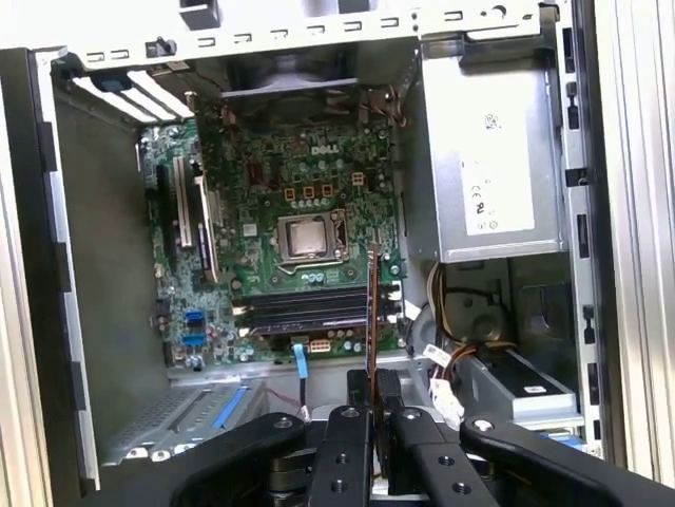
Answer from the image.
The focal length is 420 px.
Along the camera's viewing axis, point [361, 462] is 9.2 cm out.
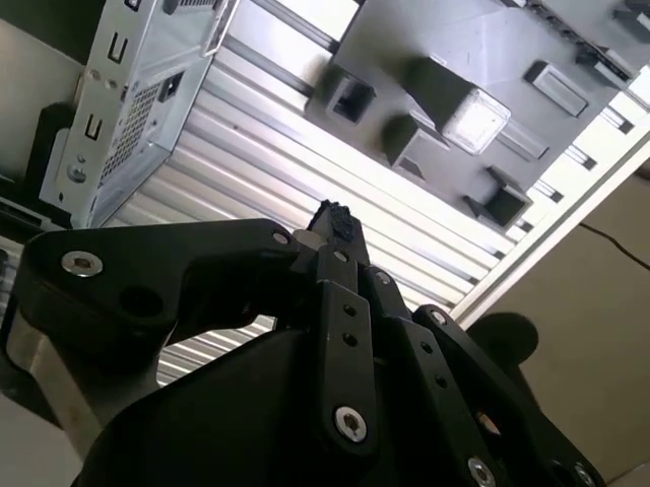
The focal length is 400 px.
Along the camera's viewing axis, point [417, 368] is 8.2 cm out.
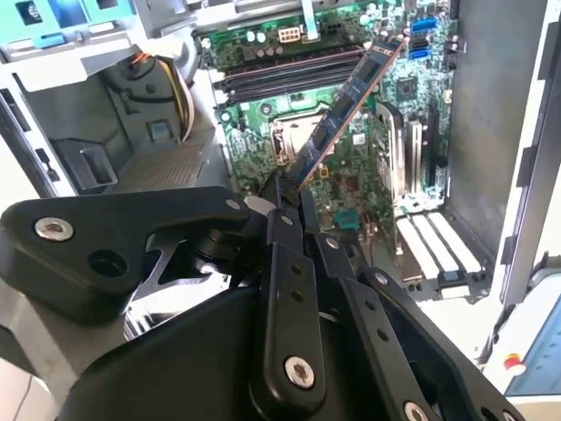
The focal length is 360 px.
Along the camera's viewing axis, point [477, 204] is 37.4 cm out.
